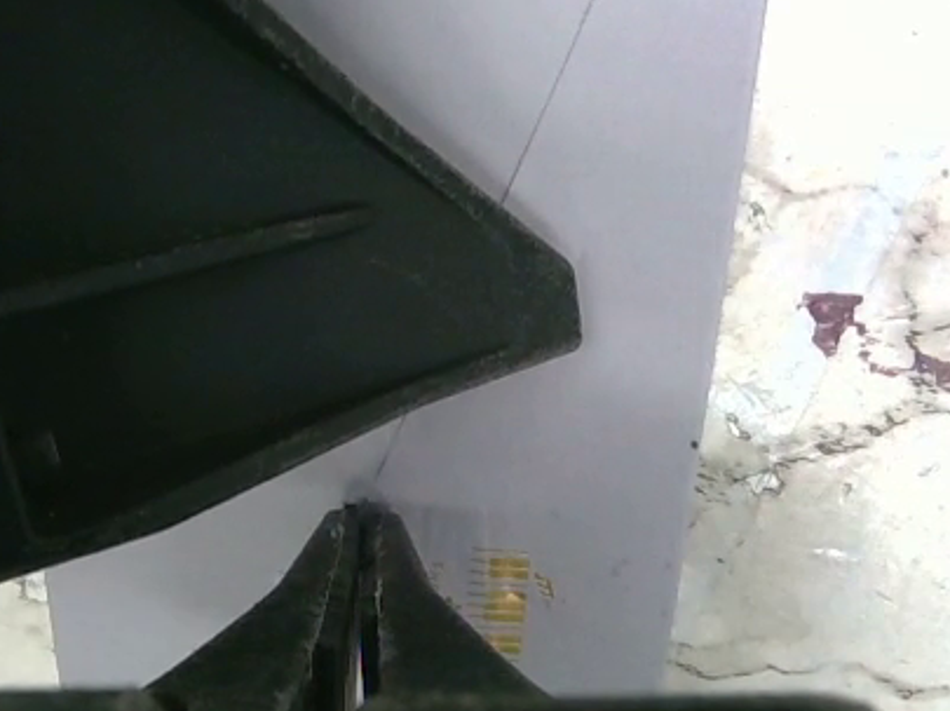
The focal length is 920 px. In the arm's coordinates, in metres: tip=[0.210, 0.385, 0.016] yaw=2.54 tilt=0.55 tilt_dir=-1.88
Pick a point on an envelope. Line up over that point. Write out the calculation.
Envelope: pixel (566, 45)
Spot straight below the gripper: (373, 524)
Offset right in the picture ≈ 0.029 m
Offset up in the picture ≈ 0.073 m
Picture right, in the arm's axes = (cos(yaw), sin(yaw)) = (cos(2.54), sin(2.54)) = (-0.824, 0.566)
Picture up, in the arm's axes = (-sin(yaw), cos(yaw)) = (-0.566, -0.824)
Move = offset right · picture right + offset up · picture up = 0.029 · (-0.824, 0.566) + 0.073 · (-0.566, -0.824) = (-0.065, -0.044) m
New position = tip + move = (0.210, 0.385) + (-0.065, -0.044) = (0.145, 0.341) m
Distance to move = √((-0.065)² + (-0.044)²) = 0.078 m
Lined up before moving (within 0.02 m)? 0.078 ≥ 0.02, so no
